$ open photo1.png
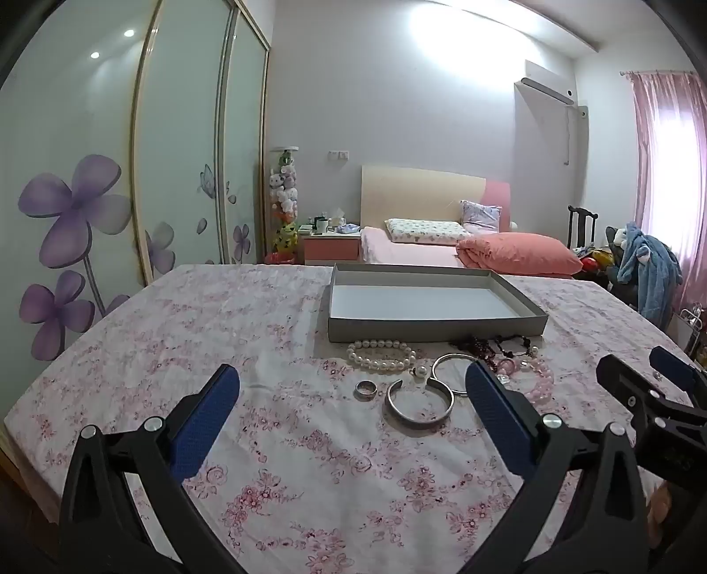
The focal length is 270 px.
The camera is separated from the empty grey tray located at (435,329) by 328 millimeters.
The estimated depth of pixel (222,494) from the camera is 137 millimeters.
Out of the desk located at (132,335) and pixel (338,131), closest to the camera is the desk located at (132,335).
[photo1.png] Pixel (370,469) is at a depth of 173 millimeters.
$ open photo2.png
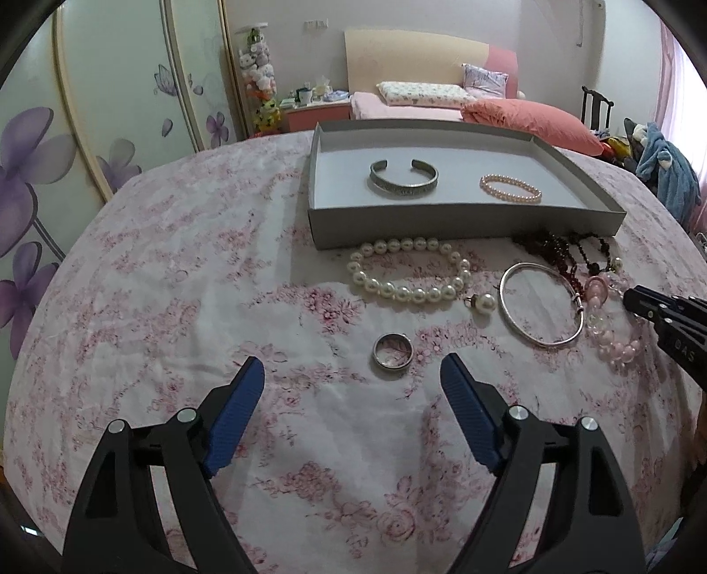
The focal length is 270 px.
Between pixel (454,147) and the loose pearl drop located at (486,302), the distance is 260 millimeters.
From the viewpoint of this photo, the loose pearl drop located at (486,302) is 146 millimeters away.
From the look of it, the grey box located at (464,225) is 181 millimeters from the camera.
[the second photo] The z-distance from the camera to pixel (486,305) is 146 millimeters.
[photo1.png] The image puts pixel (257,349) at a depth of 311 millimeters.
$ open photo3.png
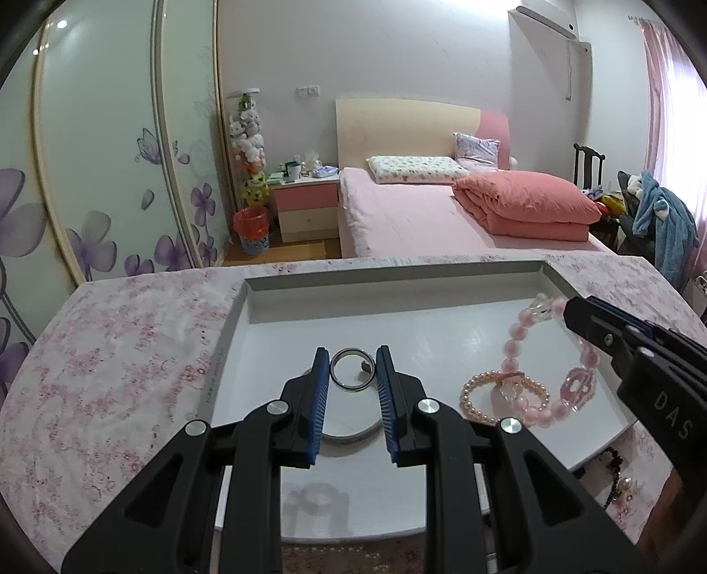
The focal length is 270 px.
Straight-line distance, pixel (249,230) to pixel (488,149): 1951 millimeters.
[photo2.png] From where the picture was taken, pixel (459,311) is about 154 millimeters away.
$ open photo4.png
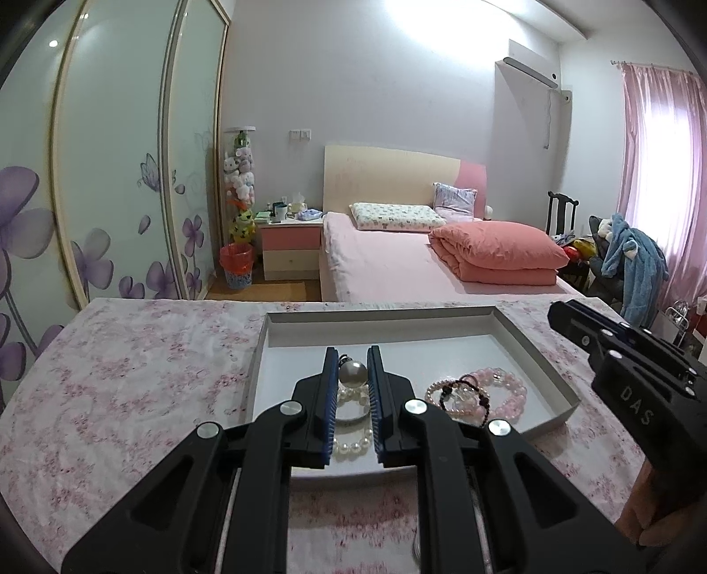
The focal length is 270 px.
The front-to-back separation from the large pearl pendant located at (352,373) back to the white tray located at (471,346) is 217 millimeters.
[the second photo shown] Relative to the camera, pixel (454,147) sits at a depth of 309 millimeters.
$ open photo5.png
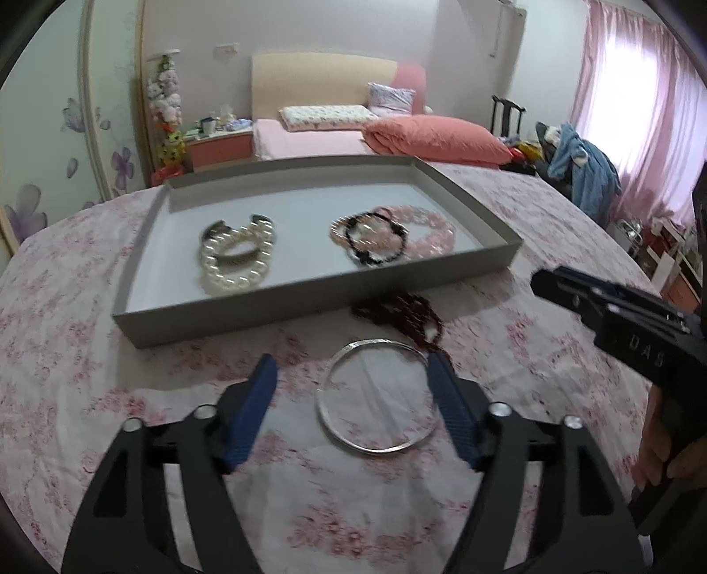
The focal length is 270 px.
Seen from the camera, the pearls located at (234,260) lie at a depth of 198 millimeters.
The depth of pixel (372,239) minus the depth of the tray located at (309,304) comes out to 64 millimeters.
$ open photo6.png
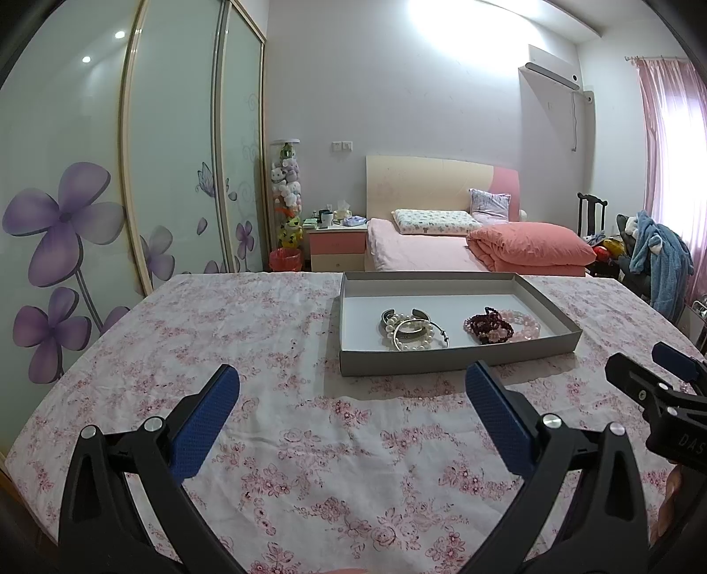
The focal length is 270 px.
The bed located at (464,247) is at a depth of 1702 millimeters.
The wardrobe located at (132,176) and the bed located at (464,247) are 1856 millimeters apart.
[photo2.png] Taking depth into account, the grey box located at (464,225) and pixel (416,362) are 106 millimeters apart.
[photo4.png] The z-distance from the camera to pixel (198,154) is 1500 millimeters.
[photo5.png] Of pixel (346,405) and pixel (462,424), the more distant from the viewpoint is pixel (346,405).
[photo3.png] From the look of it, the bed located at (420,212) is 1261 millimeters from the camera.
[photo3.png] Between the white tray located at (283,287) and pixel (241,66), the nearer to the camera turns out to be the white tray located at (283,287).
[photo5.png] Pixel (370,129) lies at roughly 1376 millimeters from the camera.
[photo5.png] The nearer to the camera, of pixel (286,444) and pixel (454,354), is pixel (286,444).
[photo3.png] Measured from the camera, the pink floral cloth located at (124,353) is 200 millimeters away.
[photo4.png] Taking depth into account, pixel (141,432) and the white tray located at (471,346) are 404 millimeters apart.
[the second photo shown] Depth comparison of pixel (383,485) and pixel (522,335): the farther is pixel (522,335).
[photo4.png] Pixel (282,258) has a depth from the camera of 1995 millimeters.
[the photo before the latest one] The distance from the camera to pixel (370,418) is 133 millimeters.
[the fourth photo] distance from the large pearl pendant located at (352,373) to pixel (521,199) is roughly 3030 millimeters
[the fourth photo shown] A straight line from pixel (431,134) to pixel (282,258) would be 1642 millimeters long.
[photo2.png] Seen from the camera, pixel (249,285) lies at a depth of 174 millimeters.
